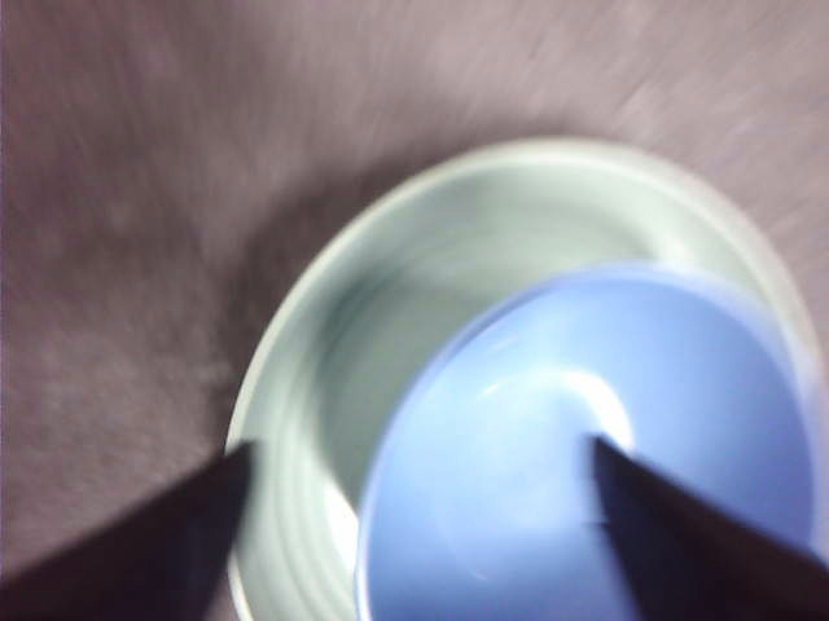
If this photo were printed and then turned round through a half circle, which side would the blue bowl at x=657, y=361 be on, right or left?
left

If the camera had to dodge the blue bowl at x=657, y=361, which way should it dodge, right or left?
left

